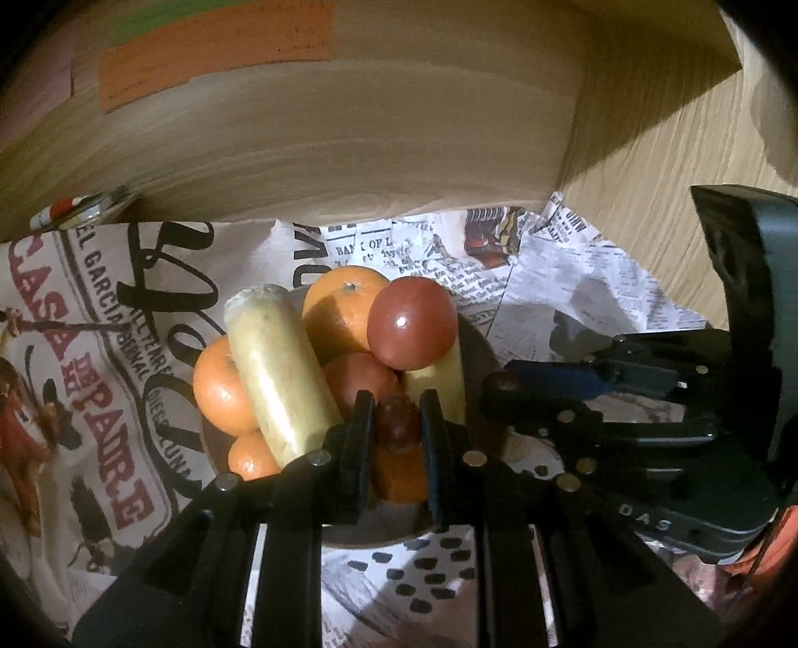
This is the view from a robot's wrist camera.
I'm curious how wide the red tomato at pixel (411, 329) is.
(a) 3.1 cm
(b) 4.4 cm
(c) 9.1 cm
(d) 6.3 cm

b

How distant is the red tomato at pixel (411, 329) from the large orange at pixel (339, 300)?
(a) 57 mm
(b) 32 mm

a

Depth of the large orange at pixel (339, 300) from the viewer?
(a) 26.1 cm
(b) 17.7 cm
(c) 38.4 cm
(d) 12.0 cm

b

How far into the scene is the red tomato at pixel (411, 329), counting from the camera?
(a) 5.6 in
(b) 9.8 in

a

